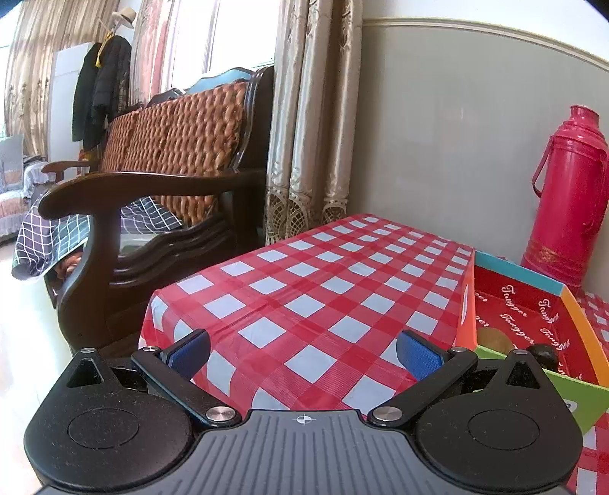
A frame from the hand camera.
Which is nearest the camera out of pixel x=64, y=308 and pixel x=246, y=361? pixel x=246, y=361
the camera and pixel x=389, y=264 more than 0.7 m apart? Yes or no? no
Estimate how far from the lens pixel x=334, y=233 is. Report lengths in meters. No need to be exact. 0.51
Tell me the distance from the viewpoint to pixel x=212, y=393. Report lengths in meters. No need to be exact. 0.23
